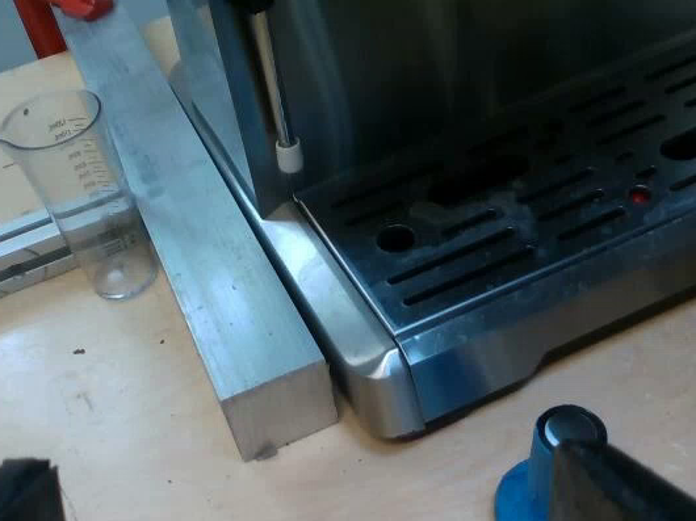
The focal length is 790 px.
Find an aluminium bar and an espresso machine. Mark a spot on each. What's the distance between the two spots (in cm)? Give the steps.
Aluminium bar: pixel (212, 273), depth ≈ 40.0 cm
Espresso machine: pixel (486, 260), depth ≈ 36.7 cm
Difference in the image plane ≈ 12.9 cm
Depth difference = 40.0 - 36.7 = 3.3 cm
Total distance = sqrt(difference in the image plane^2 + depth difference^2) = sqrt(12.9^2 + 3.3^2) = 13.3 cm
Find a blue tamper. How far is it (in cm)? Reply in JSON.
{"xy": [519, 511], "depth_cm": 32.8}
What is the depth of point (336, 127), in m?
0.400
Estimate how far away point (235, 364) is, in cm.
35.9
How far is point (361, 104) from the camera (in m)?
0.397
